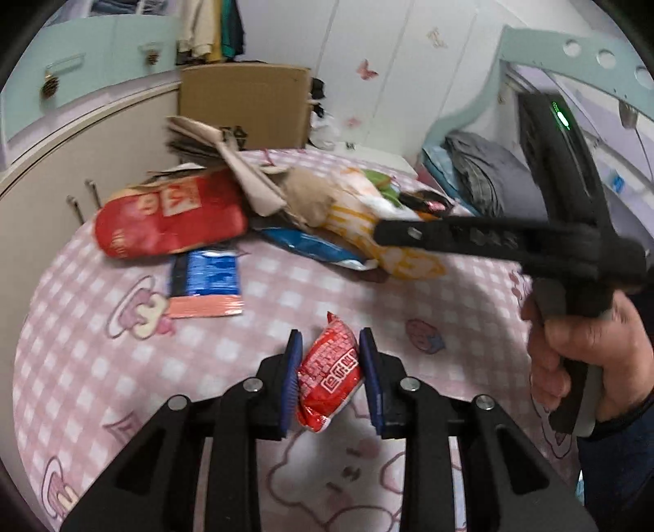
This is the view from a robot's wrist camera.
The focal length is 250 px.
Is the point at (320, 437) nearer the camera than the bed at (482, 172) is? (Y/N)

Y

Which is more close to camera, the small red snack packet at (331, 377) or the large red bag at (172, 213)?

the small red snack packet

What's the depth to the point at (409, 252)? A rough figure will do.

16 cm

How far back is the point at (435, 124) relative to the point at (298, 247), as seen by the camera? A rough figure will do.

110 cm

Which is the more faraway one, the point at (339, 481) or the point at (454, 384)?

the point at (454, 384)

